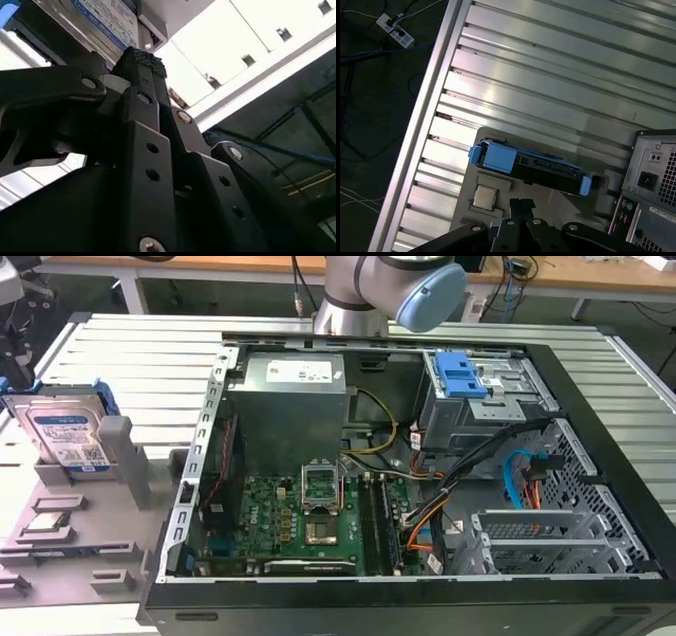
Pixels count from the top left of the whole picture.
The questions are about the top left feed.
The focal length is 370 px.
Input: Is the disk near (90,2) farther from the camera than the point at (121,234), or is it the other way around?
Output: The disk near (90,2).
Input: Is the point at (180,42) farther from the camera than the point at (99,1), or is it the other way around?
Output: The point at (180,42).
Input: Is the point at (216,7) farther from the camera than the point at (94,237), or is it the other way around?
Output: The point at (216,7).
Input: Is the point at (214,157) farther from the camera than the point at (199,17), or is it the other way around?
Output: The point at (199,17).
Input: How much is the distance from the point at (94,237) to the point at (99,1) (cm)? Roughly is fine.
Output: 19 centimeters.
